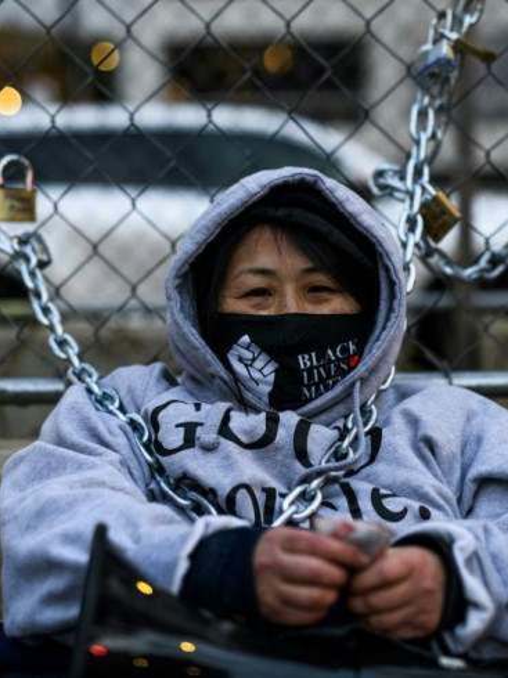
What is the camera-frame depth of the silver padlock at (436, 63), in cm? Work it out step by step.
Edges: (439, 40), (439, 85)
Actual size across the line of sight: about 9.8 cm
Apparent size = 85 - 40 = 45 px
Focal length: about 1110 px
Distance from the camera = focal length * actual size / apparent size = 1110 * 9.8 / 45 = 241.7 cm
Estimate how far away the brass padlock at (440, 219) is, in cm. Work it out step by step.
Edges: (453, 202), (423, 234)
Actual size across the line of sight: about 9.4 cm
Apparent size = sqrt((453 - 423)^2 + (234 - 202)^2) = 44 px
Distance from the camera = focal length * actual size / apparent size = 1110 * 9.4 / 44 = 237.1 cm
